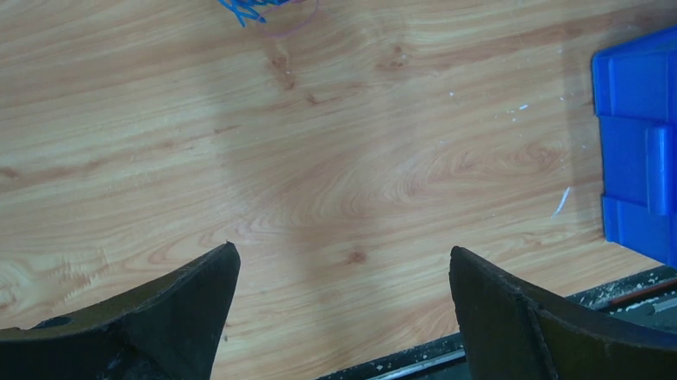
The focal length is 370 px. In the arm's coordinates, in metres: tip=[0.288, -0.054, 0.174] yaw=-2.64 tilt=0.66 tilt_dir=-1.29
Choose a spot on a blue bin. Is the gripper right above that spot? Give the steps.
Blue bin: at (648, 69)
Where the gripper would land: (308, 181)
Offset right in the picture ~ 0.254 m
Offset up in the picture ~ 0.092 m
Picture right, in the arm's axes = (cos(yaw), sin(yaw)) = (cos(-2.64), sin(-2.64)) = (-0.877, -0.481)
Picture up, in the arm's axes = (-sin(yaw), cos(yaw)) = (0.481, -0.877)
Move = offset right * picture right + offset up * picture up = 0.254 * (-0.877, -0.481) + 0.092 * (0.481, -0.877) = (-0.179, -0.203) m
New position = tip + move = (0.288, -0.054) + (-0.179, -0.203) = (0.109, -0.257) m
Length of the move = sqrt((-0.179)**2 + (-0.203)**2) = 0.271 m
Lined up (within 0.02 m)? 0.271 >= 0.02, so no
